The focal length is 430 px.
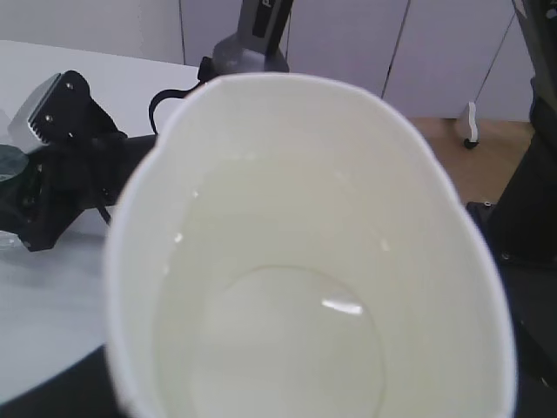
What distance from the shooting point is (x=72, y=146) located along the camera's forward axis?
1.045 ft

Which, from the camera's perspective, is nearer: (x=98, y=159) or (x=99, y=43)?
(x=98, y=159)

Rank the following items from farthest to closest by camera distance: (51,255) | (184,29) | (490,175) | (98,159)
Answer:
(490,175) > (184,29) > (51,255) > (98,159)

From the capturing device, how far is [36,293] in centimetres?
36.7

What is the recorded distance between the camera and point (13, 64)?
2.106 feet

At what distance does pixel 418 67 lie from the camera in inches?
73.36

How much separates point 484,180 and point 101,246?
1.820 metres

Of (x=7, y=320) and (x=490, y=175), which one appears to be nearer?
(x=7, y=320)

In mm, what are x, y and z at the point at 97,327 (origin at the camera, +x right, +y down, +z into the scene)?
(-146, 107, 348)

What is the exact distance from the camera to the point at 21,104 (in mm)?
567

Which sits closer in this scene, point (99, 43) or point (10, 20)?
point (10, 20)

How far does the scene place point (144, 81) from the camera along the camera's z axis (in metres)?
0.632

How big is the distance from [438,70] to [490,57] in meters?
0.227

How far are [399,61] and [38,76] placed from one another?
153.2cm

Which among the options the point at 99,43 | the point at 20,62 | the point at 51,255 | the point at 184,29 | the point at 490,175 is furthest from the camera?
the point at 490,175

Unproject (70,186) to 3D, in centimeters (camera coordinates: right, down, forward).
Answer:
(-16.2, -0.6, 33.5)

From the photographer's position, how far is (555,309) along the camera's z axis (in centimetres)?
39.0

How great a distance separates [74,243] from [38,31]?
0.623 metres

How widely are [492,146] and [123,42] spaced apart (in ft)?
5.623

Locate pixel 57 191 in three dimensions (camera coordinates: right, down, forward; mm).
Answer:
(-172, -3, 337)

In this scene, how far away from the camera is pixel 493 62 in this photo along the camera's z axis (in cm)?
190.1

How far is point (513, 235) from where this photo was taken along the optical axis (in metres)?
0.422

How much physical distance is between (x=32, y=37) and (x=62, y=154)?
659 millimetres
